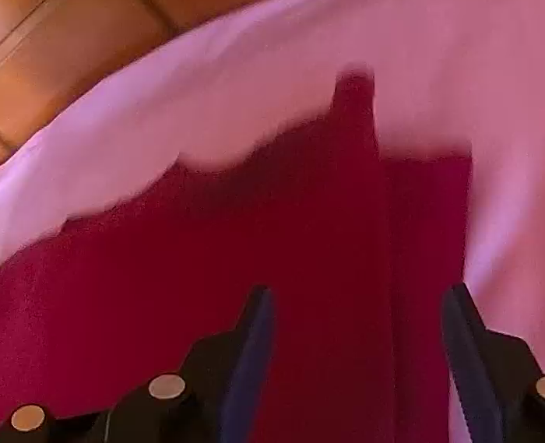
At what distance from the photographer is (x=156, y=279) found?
0.855 ft

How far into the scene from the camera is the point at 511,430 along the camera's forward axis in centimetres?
6.8

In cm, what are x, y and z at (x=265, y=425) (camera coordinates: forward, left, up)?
(18.1, 0.5, -8.2)

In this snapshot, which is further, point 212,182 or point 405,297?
point 212,182

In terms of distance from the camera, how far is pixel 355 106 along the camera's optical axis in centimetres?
25.7

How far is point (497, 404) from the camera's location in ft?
0.24

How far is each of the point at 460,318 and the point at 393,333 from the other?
0.08 metres

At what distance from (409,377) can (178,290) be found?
5.13 inches

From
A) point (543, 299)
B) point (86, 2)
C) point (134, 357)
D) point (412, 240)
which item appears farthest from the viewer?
point (86, 2)

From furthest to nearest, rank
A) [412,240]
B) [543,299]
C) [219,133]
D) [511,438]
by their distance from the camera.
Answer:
[219,133]
[412,240]
[543,299]
[511,438]

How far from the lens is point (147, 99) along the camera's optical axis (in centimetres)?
44.2

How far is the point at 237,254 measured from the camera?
0.781 ft

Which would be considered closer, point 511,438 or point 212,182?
point 511,438

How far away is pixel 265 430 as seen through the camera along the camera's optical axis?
0.18m

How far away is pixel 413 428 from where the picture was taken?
5.98 inches

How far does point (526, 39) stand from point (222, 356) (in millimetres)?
228

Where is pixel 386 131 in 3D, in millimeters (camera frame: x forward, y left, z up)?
(239, -58, 46)

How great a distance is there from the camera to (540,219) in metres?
0.17

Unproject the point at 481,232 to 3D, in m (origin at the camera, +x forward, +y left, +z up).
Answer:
(0.181, -0.084, -0.005)

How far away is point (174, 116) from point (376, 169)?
0.22 m

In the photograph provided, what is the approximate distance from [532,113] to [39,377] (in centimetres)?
32.6

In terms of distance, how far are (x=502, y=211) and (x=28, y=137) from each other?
67.5cm
